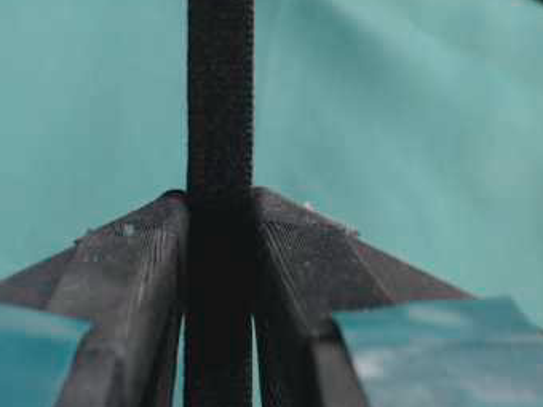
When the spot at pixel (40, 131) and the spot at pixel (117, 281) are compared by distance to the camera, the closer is the spot at pixel (117, 281).
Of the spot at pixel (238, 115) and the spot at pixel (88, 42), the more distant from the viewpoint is the spot at pixel (88, 42).
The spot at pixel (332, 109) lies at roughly 0.55 m from the camera.
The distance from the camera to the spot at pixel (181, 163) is 0.48 m.
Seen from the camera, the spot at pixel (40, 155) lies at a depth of 0.44 m.
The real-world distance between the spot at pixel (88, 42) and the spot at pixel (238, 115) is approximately 0.36 m.
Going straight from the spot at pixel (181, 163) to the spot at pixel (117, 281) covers 0.37 m.
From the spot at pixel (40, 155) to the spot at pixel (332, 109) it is 0.18 m.
